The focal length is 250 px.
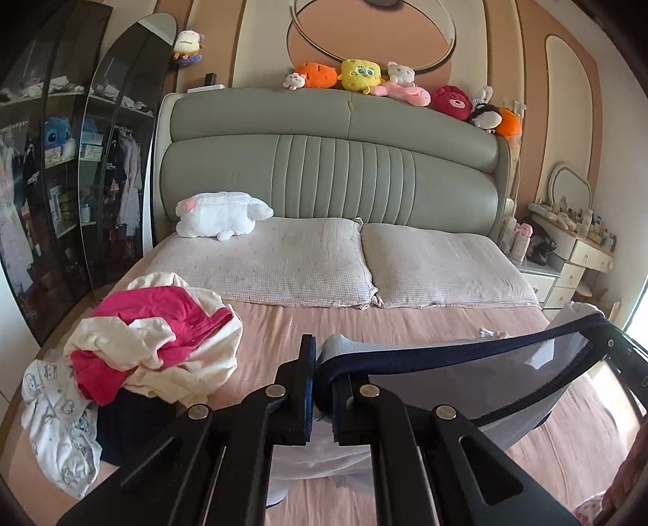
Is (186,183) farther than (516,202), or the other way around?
(516,202)

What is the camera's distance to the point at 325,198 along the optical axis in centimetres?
86.5

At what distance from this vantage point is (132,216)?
51.71 inches

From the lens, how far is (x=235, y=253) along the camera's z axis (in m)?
0.697

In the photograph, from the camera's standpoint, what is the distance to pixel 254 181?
0.821 metres

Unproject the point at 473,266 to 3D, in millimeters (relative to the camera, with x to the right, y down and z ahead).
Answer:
(533, -32, 757)

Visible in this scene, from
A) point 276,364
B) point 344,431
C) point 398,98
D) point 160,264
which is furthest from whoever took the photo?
point 398,98

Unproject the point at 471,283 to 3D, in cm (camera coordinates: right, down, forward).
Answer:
(47.2, 2.6, 68.5)

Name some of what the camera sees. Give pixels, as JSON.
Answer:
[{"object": "pale blue garment", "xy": [465, 389]}]

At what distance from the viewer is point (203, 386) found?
14.02 inches

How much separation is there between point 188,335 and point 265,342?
0.162 metres

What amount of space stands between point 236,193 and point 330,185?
0.329 metres

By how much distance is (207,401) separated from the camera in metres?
0.356

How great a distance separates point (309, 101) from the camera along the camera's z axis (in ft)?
2.477

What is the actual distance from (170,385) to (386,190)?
87.9 centimetres

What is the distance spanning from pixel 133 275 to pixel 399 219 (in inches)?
37.89

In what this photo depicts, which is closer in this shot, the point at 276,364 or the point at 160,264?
the point at 276,364

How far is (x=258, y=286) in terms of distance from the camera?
61.2 cm
